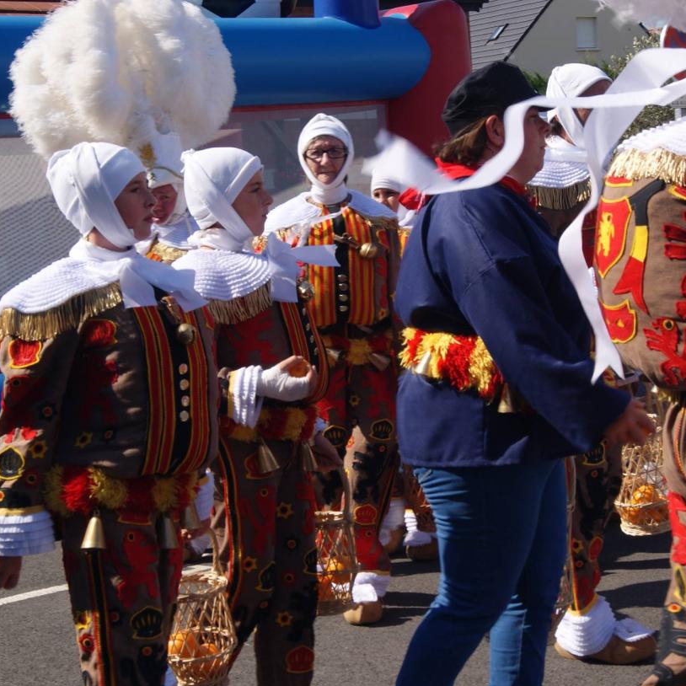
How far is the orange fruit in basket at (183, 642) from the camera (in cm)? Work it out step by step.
Edges: (168, 643), (199, 643)
Real size ≈ 8.6 cm
Size in pixels = 199 - 168 = 31 px
Focal length ≈ 2660 px
Depth = focal length · real size / size in pixels = 2660 · 8.6 / 31 = 737.9 cm
